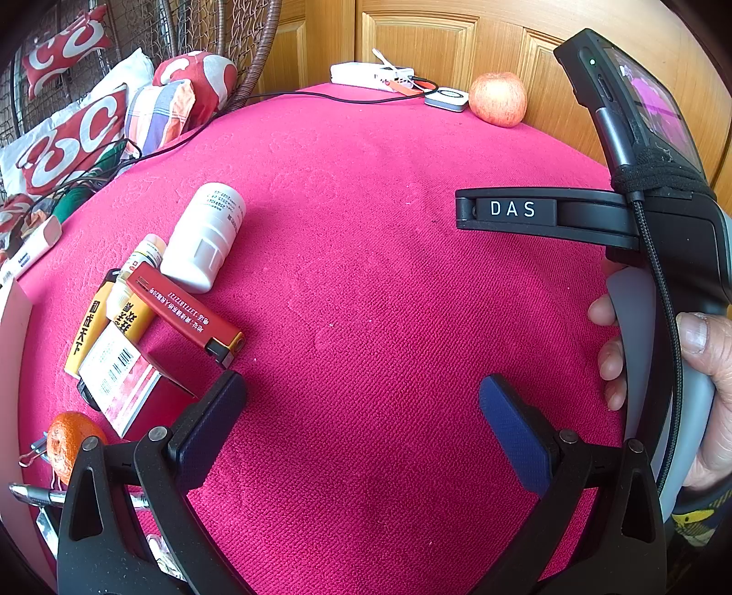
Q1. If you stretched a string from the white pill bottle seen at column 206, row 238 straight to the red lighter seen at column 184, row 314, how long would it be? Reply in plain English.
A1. The distance of the white pill bottle seen at column 206, row 238 from the red lighter seen at column 184, row 314 is about 41 millimetres.

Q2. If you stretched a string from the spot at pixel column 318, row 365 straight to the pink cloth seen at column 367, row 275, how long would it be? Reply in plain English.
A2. The distance of the spot at pixel column 318, row 365 from the pink cloth seen at column 367, row 275 is about 56 millimetres.

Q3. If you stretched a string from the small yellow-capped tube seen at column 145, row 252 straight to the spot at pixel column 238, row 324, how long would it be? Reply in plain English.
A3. The distance of the small yellow-capped tube seen at column 145, row 252 from the spot at pixel column 238, row 324 is about 88 millimetres.

